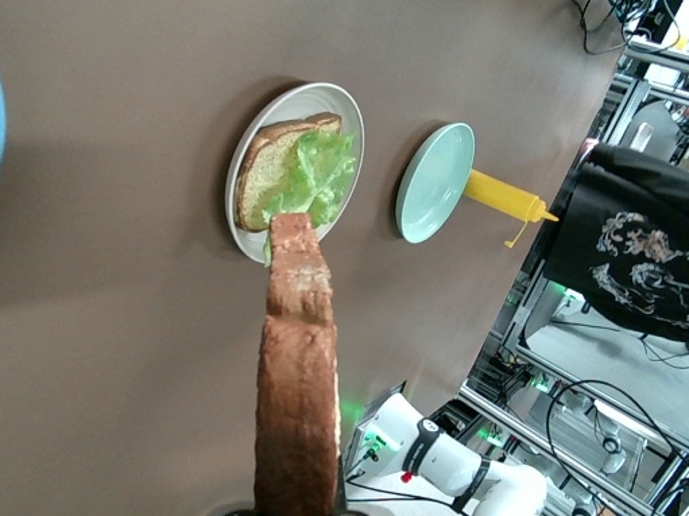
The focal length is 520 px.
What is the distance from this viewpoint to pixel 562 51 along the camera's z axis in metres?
1.064

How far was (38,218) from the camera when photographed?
37.4 cm

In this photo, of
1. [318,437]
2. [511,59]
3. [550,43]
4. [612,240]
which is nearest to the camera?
[318,437]

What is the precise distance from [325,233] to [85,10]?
1.147 ft

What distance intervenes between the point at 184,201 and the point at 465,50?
0.486 meters

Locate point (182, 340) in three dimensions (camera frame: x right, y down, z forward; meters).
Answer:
(-0.174, 0.089, 0.557)

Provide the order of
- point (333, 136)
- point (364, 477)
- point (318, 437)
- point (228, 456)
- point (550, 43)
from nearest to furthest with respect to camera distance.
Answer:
point (318, 437)
point (333, 136)
point (228, 456)
point (550, 43)
point (364, 477)

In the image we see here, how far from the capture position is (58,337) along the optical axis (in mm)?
430

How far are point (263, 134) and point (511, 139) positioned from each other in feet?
2.337

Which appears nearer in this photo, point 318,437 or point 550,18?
point 318,437

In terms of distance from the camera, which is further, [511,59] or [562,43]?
[562,43]

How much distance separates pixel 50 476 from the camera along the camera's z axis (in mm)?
492

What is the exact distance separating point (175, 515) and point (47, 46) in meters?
0.621

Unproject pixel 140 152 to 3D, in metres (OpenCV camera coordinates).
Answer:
(-0.162, -0.083, 0.418)

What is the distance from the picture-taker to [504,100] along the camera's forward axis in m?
0.942

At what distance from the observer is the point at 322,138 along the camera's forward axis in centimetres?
54.1

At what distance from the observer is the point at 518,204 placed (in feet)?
2.886

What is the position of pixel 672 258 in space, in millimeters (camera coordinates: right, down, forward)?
(999, 1, 1591)

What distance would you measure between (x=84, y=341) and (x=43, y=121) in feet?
0.648

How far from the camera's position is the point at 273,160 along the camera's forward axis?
50.1 centimetres

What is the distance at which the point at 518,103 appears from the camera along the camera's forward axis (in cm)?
100.3

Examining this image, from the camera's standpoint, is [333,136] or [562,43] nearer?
[333,136]

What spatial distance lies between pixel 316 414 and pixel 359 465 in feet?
3.837
